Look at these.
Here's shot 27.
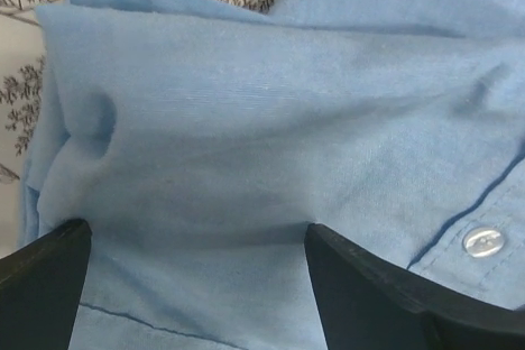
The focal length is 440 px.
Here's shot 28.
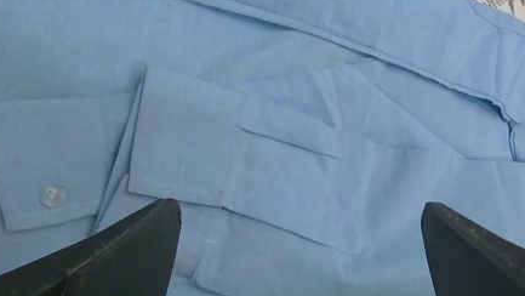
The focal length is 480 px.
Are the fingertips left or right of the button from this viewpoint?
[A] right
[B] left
A
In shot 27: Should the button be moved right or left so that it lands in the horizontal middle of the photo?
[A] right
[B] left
B
